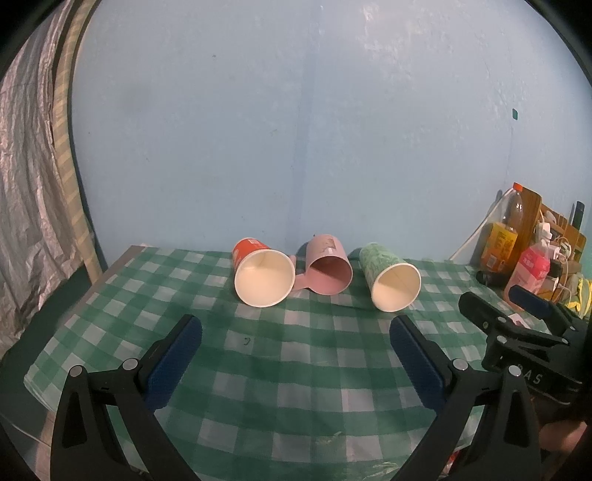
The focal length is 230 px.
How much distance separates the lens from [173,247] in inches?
17.49

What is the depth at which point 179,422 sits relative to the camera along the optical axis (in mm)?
152

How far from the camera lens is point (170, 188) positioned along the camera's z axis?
1.272ft

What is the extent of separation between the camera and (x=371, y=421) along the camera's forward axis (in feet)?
0.573

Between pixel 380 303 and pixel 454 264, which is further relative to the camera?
pixel 454 264

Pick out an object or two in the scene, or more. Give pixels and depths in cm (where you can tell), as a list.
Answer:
- red paper cup (263, 274): 36.8 cm
- curtain (26, 185)
- green checked table (296, 370): 23.2 cm
- pink mug (328, 268): 39.3 cm
- green paper cup (390, 279): 38.7 cm

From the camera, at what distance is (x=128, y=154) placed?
0.343 m

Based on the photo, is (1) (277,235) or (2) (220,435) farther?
(1) (277,235)

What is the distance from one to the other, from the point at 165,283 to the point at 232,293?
0.120 metres

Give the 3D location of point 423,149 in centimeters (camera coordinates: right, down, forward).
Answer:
(26.1, -20.2, 37.3)

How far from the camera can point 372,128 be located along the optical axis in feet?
1.168

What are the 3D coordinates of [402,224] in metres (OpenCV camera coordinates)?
(0.235, -0.054, 0.451)

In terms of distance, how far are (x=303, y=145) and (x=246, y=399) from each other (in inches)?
15.12

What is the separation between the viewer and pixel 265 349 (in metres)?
0.254

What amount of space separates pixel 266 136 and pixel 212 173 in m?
0.120

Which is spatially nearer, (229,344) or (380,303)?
(229,344)

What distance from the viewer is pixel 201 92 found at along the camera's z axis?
309 millimetres

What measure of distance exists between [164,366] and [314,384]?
19.7cm
